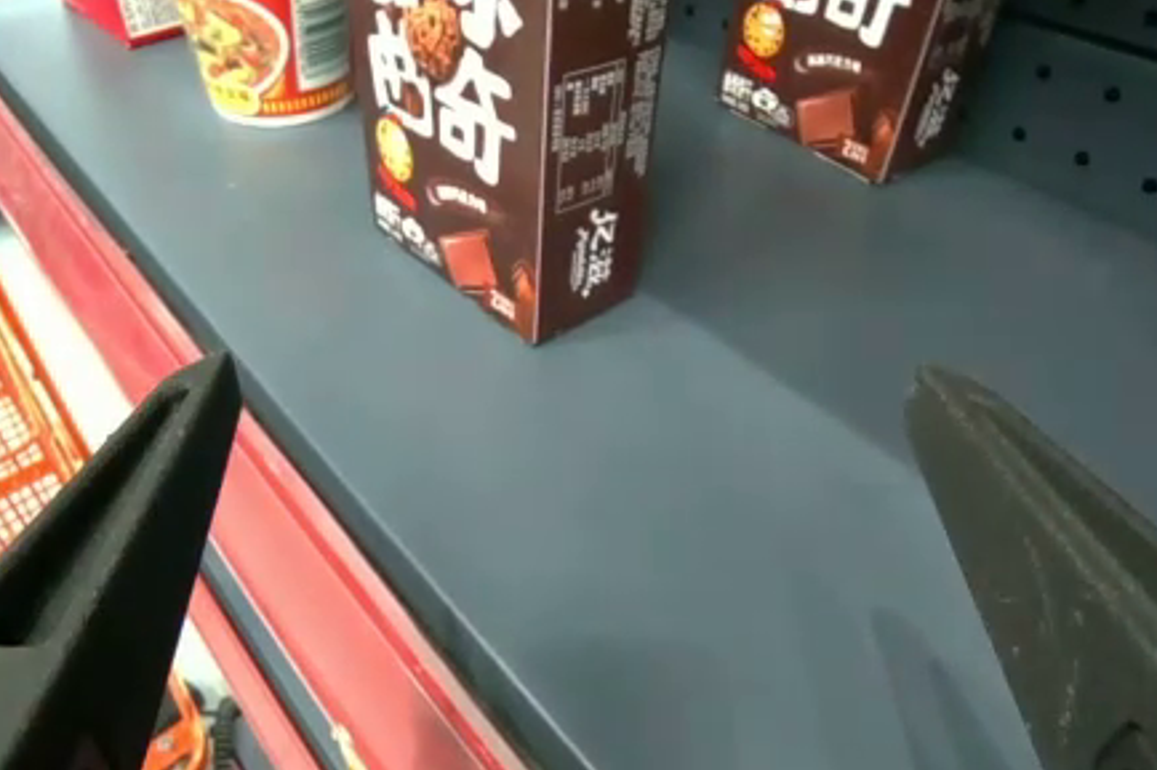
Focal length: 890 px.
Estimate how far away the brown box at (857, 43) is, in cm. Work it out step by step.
Actual size ≈ 9.6 cm
Edges: (732, 24), (974, 62)
Size in the image = sqrt((974 - 732)^2 + (62 - 24)^2) = 245 px
Distance from the camera = focal length * actual size / size in the image = 890 * 9.6 / 245 = 34.9 cm
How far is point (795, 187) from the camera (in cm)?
35.8
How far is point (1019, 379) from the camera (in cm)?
27.8
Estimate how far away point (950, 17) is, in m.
0.317
